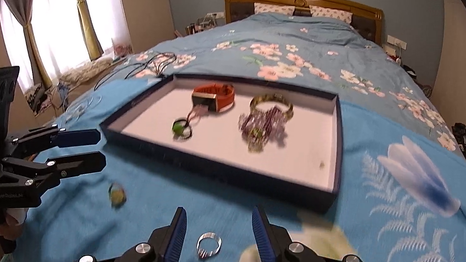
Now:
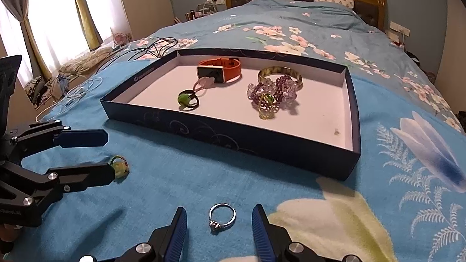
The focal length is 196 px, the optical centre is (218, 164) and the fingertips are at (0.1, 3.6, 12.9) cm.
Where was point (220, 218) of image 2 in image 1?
[206, 247]
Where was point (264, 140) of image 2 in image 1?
[250, 176]
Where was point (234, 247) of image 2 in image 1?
out of view
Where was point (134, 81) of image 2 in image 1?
[132, 106]
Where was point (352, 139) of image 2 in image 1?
[335, 174]
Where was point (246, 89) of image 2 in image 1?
[237, 119]
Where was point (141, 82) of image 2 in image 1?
[138, 106]
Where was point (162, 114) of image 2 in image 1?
[157, 145]
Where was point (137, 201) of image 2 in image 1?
[133, 227]
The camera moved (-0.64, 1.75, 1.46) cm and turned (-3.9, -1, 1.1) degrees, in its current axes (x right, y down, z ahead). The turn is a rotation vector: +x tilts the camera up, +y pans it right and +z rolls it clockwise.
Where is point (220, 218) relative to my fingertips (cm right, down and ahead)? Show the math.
Match in image 1: (206, 247)
Lens distortion: too large to triangulate
Depth ~ 13.1 cm
Right of the camera = (x - centre x) * depth / focal length = (220 - 218) * 13.1 / 196 = 0.1 cm
Down from the camera = (y - centre y) * depth / focal length = (218 - 164) * 13.1 / 196 = 3.6 cm
Offset = (right, down, depth) - fingertips = (0.1, 3.6, 13.1) - (0.1, 3.6, 12.9) = (0.0, 0.0, 0.2) cm
Would closing now pinch that exact spot? yes
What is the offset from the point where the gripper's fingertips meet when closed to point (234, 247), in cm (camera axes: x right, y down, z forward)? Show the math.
Match in image 1: out of view, so can't triangulate
Depth ~ 11.6 cm
Right of the camera ~ 1.0 cm
Down from the camera ~ 5.3 cm
Offset = (right, down, depth) - fingertips = (1.0, 5.3, 11.6) - (0.1, 3.6, 12.9) = (0.9, 1.7, -1.3) cm
Would closing now pinch that exact spot? maybe
